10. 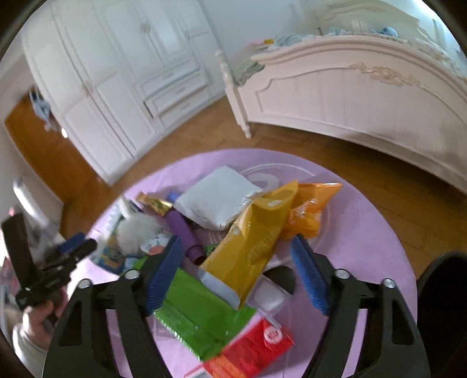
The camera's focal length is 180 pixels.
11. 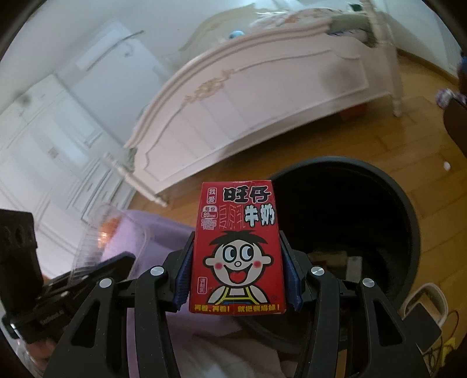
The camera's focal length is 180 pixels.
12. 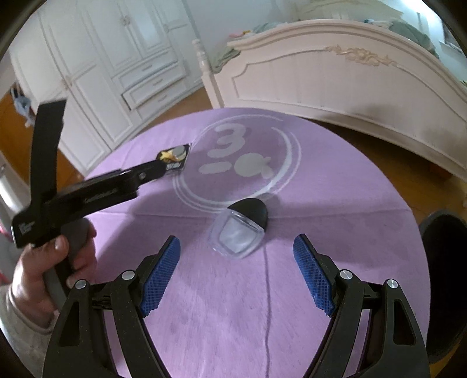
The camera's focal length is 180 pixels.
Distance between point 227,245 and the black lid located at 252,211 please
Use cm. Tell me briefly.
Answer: roughly 3cm
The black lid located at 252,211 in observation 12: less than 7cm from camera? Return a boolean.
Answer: False
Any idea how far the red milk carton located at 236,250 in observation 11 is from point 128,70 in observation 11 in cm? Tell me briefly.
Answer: Just about 331cm.
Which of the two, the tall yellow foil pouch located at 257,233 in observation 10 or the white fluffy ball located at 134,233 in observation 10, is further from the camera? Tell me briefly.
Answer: The white fluffy ball.
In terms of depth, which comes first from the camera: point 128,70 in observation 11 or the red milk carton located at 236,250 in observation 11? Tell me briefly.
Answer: Pretty sure it's the red milk carton located at 236,250 in observation 11.
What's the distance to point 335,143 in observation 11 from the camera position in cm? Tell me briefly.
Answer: Point 335,143 in observation 11 sits about 83cm away.
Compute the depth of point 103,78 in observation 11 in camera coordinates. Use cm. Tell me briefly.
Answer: Approximately 185cm.
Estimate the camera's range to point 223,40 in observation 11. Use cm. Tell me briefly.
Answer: Approximately 192cm.
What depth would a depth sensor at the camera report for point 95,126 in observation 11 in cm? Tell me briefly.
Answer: I'd estimate 201cm.
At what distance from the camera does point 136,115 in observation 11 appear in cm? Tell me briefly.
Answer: Depth: 240cm.
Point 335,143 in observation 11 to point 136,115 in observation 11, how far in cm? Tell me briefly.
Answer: It comes to 284cm.
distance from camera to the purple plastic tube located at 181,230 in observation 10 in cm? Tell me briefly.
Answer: I'd say 22cm.
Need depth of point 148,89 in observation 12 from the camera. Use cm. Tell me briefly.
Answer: Maybe 167cm.
